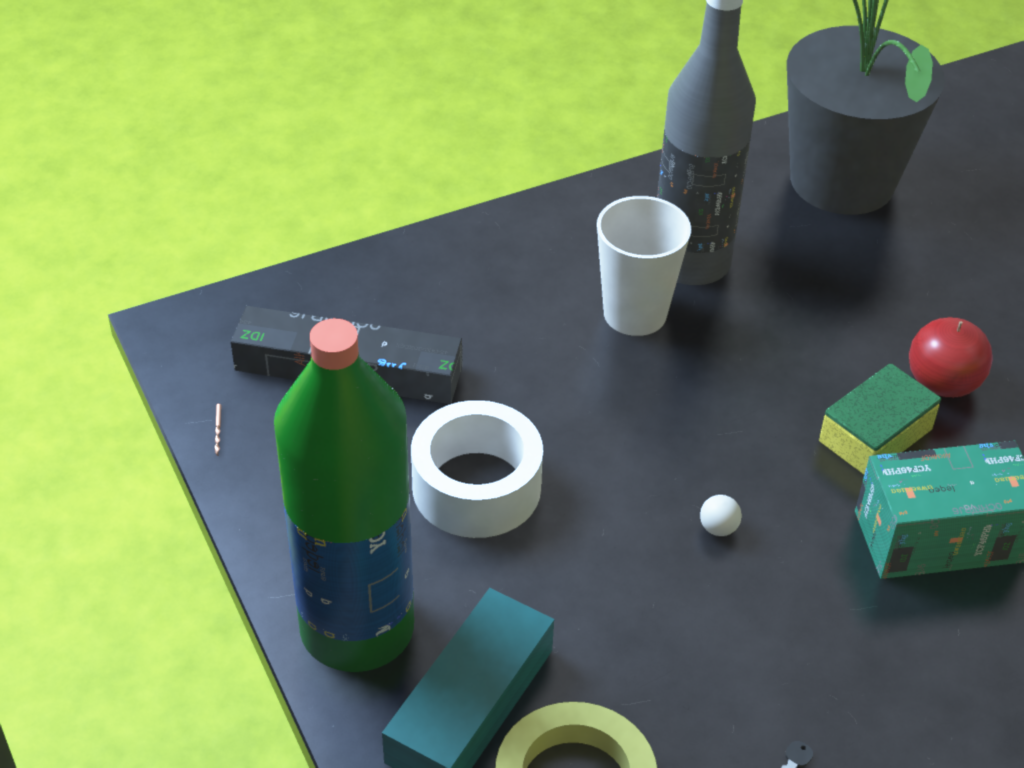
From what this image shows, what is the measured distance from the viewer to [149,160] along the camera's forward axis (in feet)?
10.28

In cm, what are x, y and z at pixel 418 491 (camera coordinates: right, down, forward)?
(-7.5, 8.6, 135.2)

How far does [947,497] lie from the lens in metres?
1.30

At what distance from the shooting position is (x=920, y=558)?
51.87 inches

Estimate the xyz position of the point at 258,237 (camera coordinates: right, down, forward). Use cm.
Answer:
(-45.0, -26.0, 299.0)

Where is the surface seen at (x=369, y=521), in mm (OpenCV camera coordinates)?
(-96, 93, 1139)

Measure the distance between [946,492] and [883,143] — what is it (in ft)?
1.30

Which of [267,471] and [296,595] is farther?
[267,471]

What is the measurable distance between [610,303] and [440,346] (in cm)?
16.2

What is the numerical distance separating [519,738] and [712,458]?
13.05 inches

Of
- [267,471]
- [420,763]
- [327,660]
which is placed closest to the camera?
[420,763]

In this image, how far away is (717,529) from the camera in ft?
4.39

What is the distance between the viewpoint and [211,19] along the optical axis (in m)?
3.45

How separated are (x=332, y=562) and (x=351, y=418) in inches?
5.19

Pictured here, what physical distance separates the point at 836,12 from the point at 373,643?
2.59m

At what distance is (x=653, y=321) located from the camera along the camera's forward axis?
4.930 ft

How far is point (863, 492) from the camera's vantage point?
1350 millimetres

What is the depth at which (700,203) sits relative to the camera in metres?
1.49

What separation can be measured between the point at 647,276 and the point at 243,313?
353 mm

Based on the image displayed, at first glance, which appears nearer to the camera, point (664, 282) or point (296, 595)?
point (296, 595)

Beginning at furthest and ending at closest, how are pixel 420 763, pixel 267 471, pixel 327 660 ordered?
pixel 267 471
pixel 327 660
pixel 420 763

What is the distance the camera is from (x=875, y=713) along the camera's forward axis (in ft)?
4.08

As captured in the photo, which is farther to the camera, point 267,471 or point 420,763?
point 267,471
